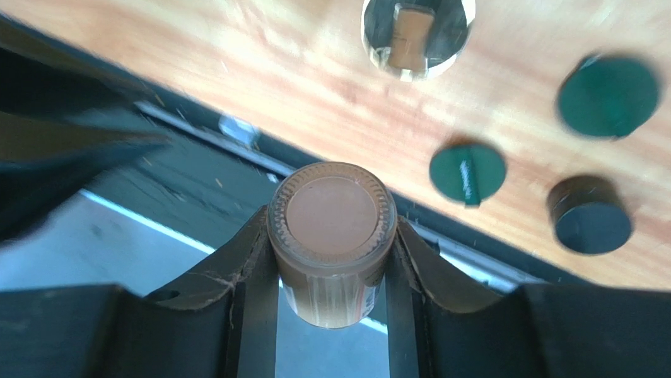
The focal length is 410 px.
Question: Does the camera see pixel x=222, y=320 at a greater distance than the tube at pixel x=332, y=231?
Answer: no

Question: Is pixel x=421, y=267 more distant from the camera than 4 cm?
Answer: yes

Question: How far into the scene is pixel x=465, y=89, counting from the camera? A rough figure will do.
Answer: 26 cm

